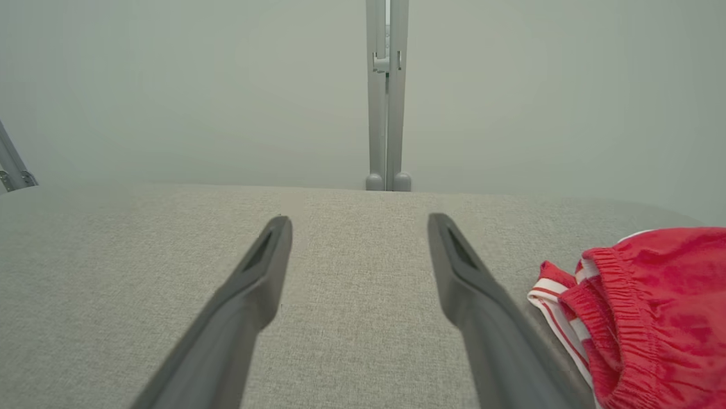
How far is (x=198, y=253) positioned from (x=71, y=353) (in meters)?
0.131

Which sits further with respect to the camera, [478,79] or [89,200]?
[478,79]

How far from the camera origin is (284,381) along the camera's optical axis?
0.235 metres

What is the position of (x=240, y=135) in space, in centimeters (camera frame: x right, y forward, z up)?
(-28.3, 77.1, 16.1)

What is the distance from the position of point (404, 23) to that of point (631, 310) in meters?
0.587

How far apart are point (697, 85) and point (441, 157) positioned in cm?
49.1

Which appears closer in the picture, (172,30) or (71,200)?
(71,200)

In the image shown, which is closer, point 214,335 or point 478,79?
point 214,335

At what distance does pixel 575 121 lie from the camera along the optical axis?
696 millimetres

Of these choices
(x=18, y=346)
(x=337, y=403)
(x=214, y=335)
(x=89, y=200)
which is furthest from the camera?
(x=89, y=200)

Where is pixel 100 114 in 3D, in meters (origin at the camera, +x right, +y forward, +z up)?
(-0.632, 0.774, 0.218)

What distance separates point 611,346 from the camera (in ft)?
0.699

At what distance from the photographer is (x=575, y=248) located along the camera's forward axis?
357mm

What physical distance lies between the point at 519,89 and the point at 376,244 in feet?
1.667

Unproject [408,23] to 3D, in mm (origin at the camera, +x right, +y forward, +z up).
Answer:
(85, 631, 339)

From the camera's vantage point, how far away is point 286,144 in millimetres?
773

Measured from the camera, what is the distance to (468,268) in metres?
0.088

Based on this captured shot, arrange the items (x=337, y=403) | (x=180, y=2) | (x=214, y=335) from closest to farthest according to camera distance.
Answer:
(x=214, y=335)
(x=337, y=403)
(x=180, y=2)

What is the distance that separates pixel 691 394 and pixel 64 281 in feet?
1.577

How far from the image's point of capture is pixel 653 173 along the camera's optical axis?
28.99 inches

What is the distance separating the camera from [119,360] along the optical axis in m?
0.247

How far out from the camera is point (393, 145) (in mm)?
758

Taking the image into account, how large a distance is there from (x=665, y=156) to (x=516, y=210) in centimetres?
53.8
